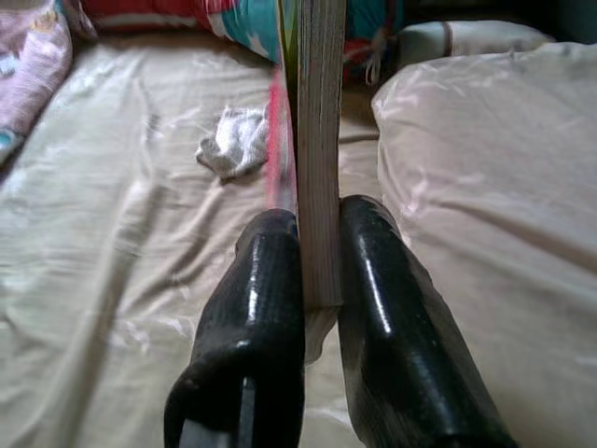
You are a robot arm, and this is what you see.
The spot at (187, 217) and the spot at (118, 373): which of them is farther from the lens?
The spot at (187, 217)
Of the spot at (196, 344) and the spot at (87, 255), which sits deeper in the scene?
The spot at (87, 255)
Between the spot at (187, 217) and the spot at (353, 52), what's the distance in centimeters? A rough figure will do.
37 cm
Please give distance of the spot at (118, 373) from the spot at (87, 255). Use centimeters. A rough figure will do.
19 cm
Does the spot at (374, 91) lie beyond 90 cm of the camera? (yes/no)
No
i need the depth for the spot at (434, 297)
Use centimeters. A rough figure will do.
6 cm
